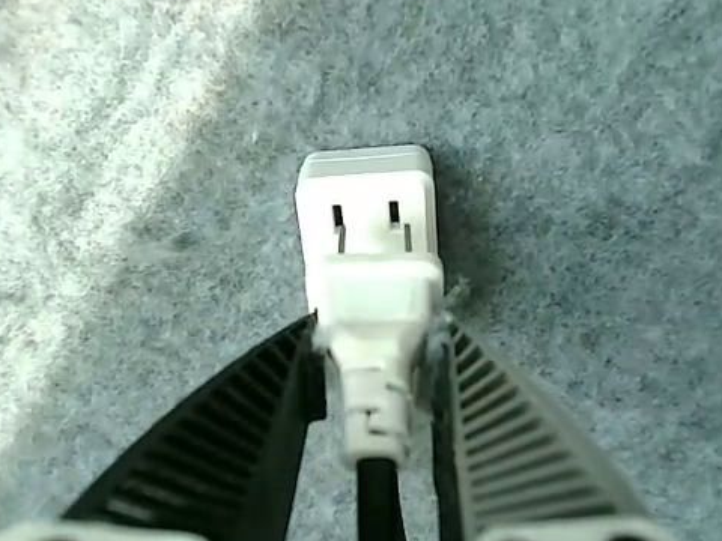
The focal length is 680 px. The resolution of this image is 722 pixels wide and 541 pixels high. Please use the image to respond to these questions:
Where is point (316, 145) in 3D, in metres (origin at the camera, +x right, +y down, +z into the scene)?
(-0.010, -0.030, 0.159)

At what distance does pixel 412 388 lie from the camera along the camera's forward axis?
11.8 centimetres

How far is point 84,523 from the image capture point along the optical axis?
0.079 meters

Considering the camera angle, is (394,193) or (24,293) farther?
(24,293)

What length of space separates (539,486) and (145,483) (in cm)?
5.0

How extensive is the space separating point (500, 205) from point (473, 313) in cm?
3.1

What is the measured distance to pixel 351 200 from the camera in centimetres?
14.6

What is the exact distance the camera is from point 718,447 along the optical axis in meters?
0.198

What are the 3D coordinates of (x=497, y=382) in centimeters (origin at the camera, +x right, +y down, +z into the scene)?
(2.2, 1.8, 10.9)

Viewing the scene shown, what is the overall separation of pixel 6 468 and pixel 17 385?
0.108 ft

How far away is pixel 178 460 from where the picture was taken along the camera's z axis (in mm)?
93

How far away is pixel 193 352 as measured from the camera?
18.8cm

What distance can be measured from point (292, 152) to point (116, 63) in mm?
43

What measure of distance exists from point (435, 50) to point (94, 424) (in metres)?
0.143

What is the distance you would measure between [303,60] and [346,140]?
0.021m

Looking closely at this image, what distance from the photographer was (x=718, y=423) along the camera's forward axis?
7.64 inches

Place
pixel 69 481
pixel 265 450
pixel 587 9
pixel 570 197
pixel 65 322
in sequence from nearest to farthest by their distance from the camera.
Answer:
1. pixel 265 450
2. pixel 587 9
3. pixel 570 197
4. pixel 65 322
5. pixel 69 481

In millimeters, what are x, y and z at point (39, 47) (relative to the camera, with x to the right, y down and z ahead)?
(-71, -49, 150)

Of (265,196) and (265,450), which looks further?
(265,196)

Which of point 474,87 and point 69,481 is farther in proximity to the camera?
point 69,481

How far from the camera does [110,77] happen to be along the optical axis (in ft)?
0.500

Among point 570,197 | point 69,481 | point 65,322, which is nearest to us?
point 570,197

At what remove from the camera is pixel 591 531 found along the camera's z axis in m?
0.078
